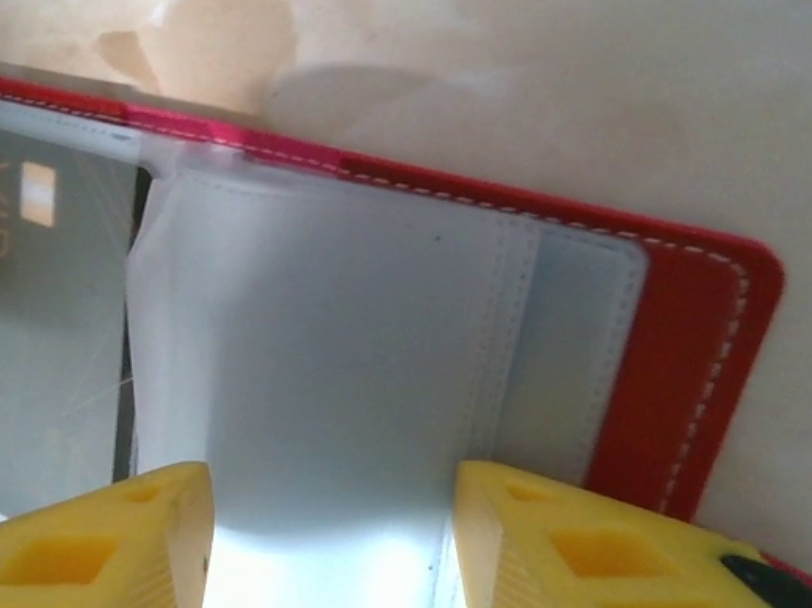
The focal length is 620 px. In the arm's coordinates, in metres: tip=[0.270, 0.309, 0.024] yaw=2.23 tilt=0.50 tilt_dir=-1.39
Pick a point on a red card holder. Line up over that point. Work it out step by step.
Red card holder: at (710, 284)
Going straight down, the gripper lands at: (355, 464)
Error right in the picture ≈ 0.047 m
Error up in the picture ≈ 0.034 m
Picture right, in the arm's axes = (cos(yaw), sin(yaw)) = (cos(2.23), sin(2.23)) = (-0.612, 0.790)
Picture up, in the arm's axes = (-sin(yaw), cos(yaw)) = (-0.790, -0.612)
Move = error right · picture right + error up · picture up = 0.047 · (-0.612, 0.790) + 0.034 · (-0.790, -0.612) = (-0.056, 0.016) m
Target = tip + move = (0.270, 0.309) + (-0.056, 0.016) = (0.214, 0.325) m
Length of the move = √((-0.056)² + 0.016²) = 0.058 m
Lined up before the move (within 0.02 m)? 0.058 ≥ 0.02, so no
